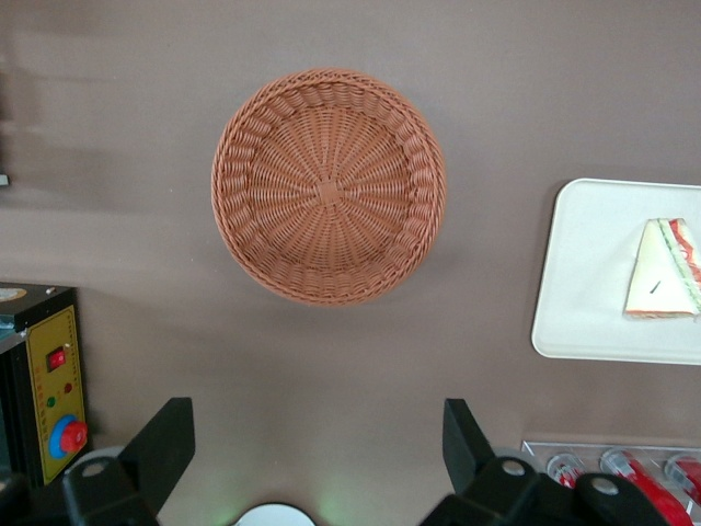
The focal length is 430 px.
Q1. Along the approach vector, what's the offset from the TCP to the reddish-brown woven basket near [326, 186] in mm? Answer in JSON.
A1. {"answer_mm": 422}

